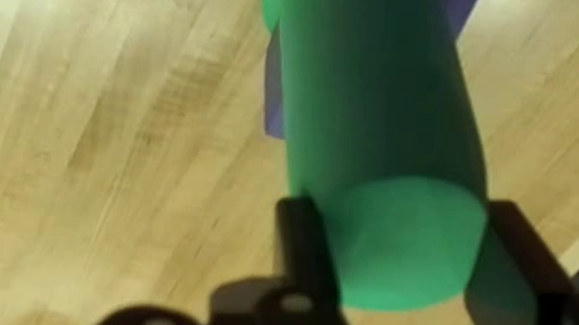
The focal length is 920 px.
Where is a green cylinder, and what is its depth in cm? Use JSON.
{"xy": [383, 142], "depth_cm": 15.6}
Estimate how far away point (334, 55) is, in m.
0.175
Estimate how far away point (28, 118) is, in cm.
48.9
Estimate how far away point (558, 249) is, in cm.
54.9
